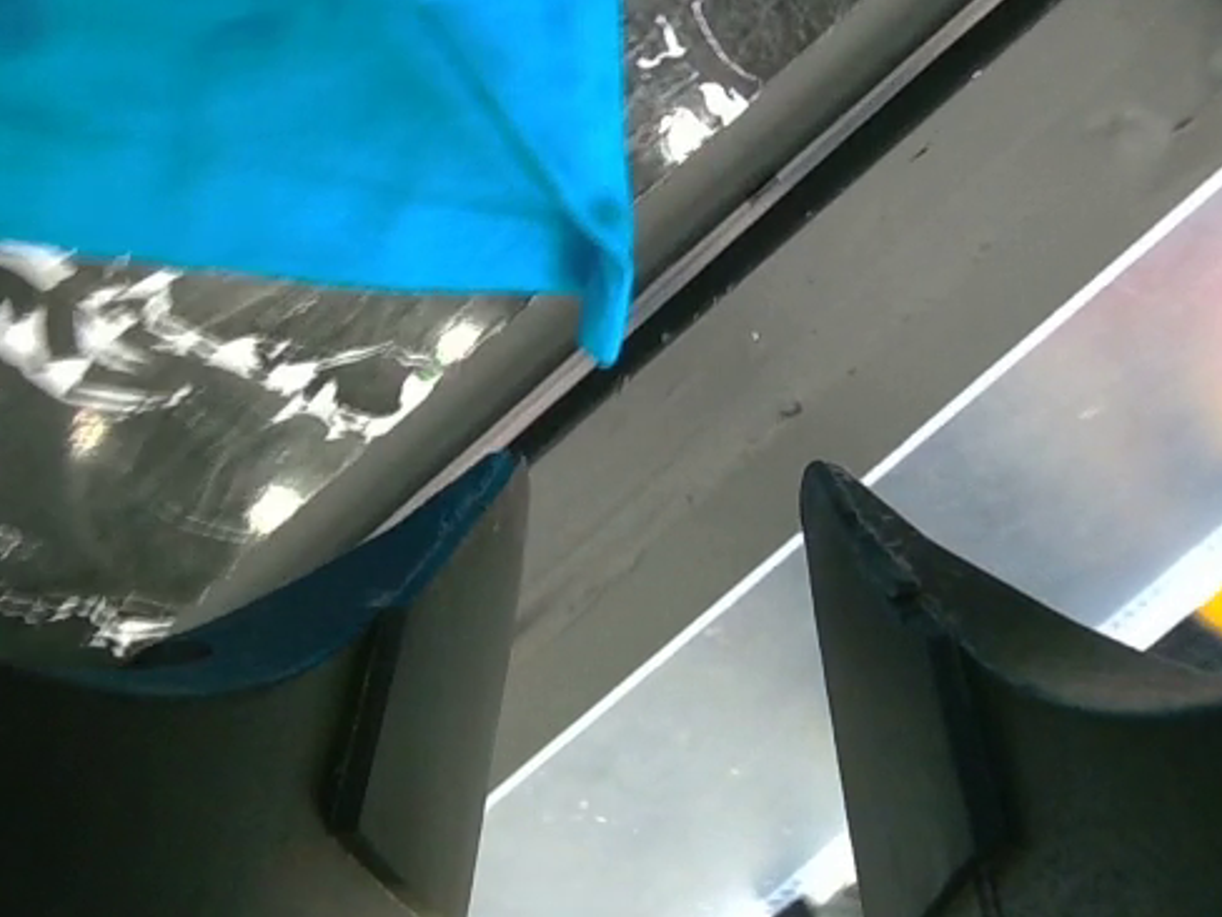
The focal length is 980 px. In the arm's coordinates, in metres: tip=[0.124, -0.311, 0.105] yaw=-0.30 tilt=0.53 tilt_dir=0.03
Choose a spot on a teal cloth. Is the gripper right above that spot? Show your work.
Teal cloth: at (259, 8)
Spot straight below the gripper: (468, 211)
Gap right in the picture ≈ -0.031 m
Gap up in the picture ≈ 0.049 m
Picture right, in the arm's axes = (cos(yaw), sin(yaw)) = (cos(-0.30), sin(-0.30)) = (0.955, -0.296)
Picture up, in the arm's axes = (-sin(yaw), cos(yaw)) = (0.296, 0.955)
Move = gap right × picture right + gap up × picture up = -0.031 × (0.955, -0.296) + 0.049 × (0.296, 0.955) = (-0.015, 0.056) m
Goal = tip + move = (0.124, -0.311) + (-0.015, 0.056) = (0.109, -0.255) m
Distance to move = √((-0.015)² + 0.056²) = 0.058 m
Lined up (within 0.02 m)? 0.058 ≥ 0.02, so no
